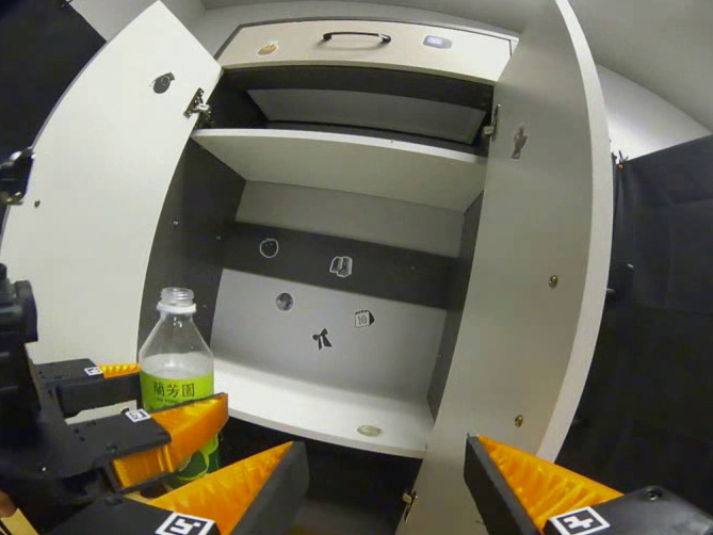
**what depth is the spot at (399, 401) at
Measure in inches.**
Around 23.1 in.

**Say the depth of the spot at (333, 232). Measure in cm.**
Around 68.9 cm.

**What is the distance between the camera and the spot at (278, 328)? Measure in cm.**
Around 67.8 cm.

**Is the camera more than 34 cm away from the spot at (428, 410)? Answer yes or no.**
Yes.

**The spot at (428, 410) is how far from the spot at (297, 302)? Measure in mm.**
Around 350 mm.

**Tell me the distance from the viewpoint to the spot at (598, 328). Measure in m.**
Around 0.142 m.

